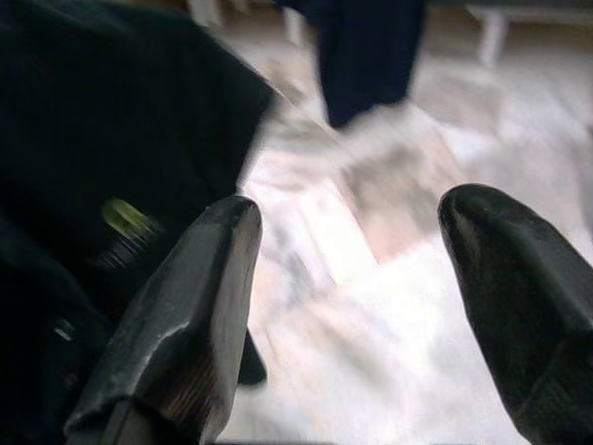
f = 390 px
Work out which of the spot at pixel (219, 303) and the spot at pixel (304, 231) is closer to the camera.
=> The spot at pixel (219, 303)
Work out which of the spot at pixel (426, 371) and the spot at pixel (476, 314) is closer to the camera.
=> The spot at pixel (476, 314)
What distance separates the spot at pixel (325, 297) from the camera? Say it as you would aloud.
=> Thirty-two inches
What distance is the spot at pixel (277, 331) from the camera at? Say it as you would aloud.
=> Thirty-one inches
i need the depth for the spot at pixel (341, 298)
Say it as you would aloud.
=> Thirty-two inches
